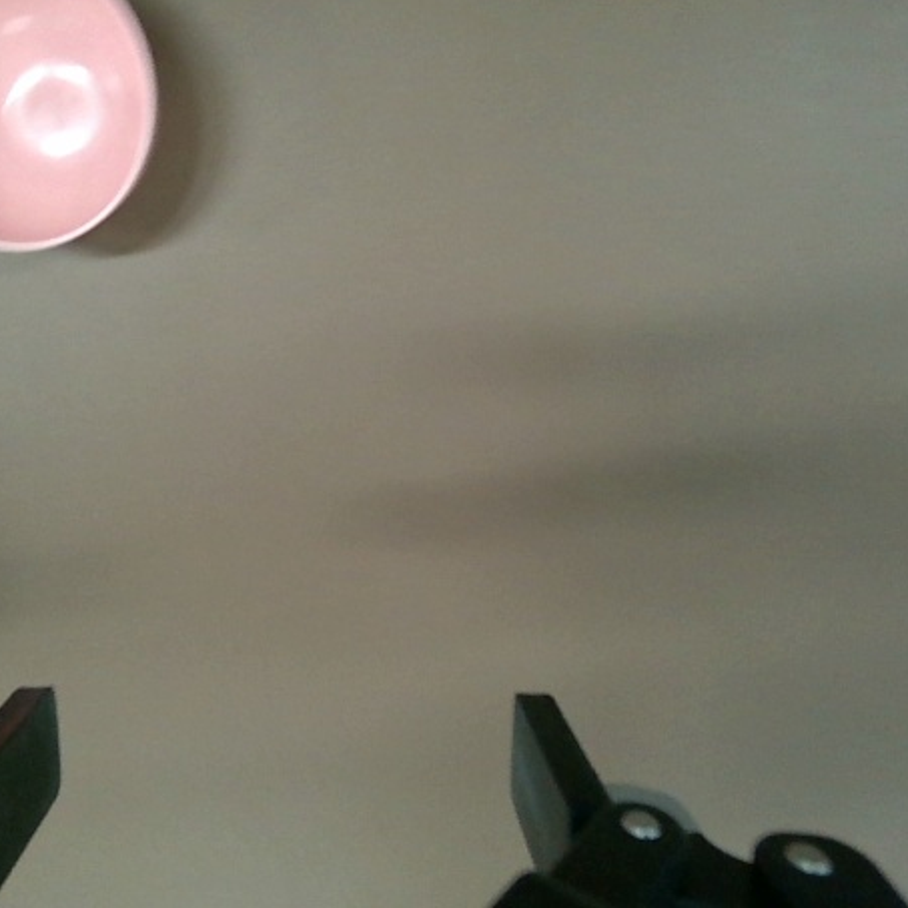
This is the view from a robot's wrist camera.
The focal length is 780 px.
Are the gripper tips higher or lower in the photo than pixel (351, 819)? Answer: higher
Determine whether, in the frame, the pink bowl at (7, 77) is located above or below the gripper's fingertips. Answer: above
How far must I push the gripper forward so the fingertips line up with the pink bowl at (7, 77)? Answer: 26.3 centimetres
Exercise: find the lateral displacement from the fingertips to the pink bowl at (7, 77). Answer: 16.1 centimetres left
